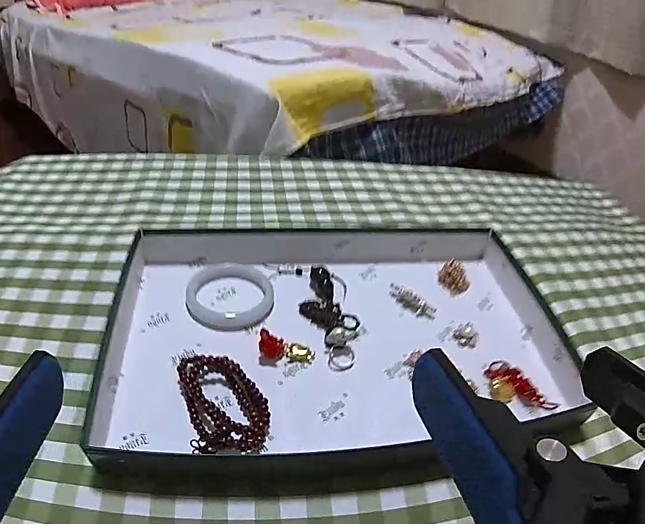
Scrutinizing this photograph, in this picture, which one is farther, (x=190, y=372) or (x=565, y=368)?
(x=565, y=368)

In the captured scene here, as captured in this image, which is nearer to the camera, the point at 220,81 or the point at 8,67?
the point at 220,81

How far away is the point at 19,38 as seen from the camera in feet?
4.56

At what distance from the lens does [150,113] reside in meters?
0.82

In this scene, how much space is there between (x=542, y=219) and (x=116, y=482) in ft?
1.82

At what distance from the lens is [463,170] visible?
662mm

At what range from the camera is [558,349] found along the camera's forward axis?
0.32 meters

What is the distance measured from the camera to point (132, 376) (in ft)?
0.93

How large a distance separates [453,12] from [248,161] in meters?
1.58

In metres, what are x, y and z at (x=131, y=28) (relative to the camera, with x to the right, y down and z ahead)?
(-0.483, -0.616, 0.998)

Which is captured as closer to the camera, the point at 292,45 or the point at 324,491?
the point at 324,491

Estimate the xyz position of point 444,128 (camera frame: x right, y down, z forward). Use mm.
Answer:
(291, -299, 995)

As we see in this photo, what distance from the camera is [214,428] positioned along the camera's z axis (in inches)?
10.26

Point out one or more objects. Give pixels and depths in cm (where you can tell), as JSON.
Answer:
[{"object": "shallow dark-rimmed tray", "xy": [239, 459], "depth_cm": 21.8}, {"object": "dark red bead bracelet", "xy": [225, 408]}, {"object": "dark pendant", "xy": [322, 306], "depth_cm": 36.0}, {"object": "white jade bangle", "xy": [231, 296]}, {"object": "bed", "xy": [276, 67], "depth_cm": 69.5}]

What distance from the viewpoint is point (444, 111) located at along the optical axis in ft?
3.12

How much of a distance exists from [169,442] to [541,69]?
1678 mm

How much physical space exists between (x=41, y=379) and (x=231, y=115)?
0.63 meters

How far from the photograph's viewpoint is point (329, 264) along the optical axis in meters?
0.41
